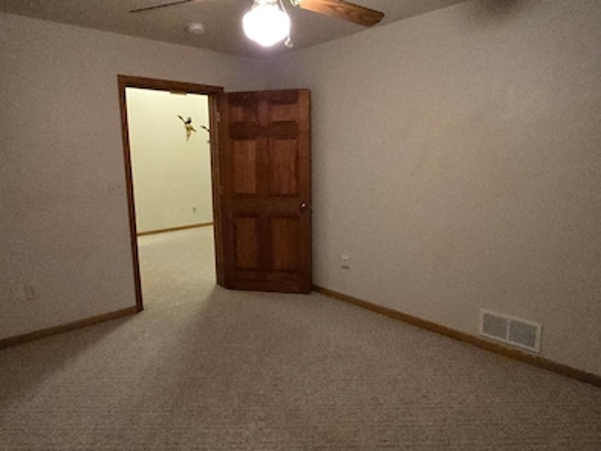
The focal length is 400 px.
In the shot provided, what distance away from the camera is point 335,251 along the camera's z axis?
3730mm

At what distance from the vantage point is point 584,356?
2.33m

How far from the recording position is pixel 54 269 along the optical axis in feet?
9.57

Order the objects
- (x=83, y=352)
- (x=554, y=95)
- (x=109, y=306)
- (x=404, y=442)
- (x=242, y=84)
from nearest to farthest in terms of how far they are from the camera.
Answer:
(x=404, y=442), (x=554, y=95), (x=83, y=352), (x=109, y=306), (x=242, y=84)

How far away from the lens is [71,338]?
9.52ft

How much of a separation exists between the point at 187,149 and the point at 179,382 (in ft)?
18.6

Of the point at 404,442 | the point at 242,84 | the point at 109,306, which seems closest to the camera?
the point at 404,442

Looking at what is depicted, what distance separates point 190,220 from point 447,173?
5562mm

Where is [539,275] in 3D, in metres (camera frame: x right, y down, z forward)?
(1.44, 0.31, 2.47)

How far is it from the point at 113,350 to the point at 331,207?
6.94 feet

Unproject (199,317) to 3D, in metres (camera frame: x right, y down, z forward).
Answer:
(-0.85, 0.77, 3.32)

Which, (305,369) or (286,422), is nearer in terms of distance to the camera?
(286,422)

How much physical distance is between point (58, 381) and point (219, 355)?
0.95m

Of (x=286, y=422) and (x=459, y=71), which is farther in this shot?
(x=459, y=71)

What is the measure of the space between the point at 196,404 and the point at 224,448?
39cm

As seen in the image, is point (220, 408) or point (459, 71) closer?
point (220, 408)

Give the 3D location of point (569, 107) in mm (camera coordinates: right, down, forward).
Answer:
(1469, -645, 2240)

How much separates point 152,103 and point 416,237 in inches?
215

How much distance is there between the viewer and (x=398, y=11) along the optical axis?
2744mm

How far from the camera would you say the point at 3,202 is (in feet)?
8.68

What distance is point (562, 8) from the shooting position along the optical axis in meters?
2.21

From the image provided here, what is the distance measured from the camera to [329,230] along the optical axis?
12.3 ft

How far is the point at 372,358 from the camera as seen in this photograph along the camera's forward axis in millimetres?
2615
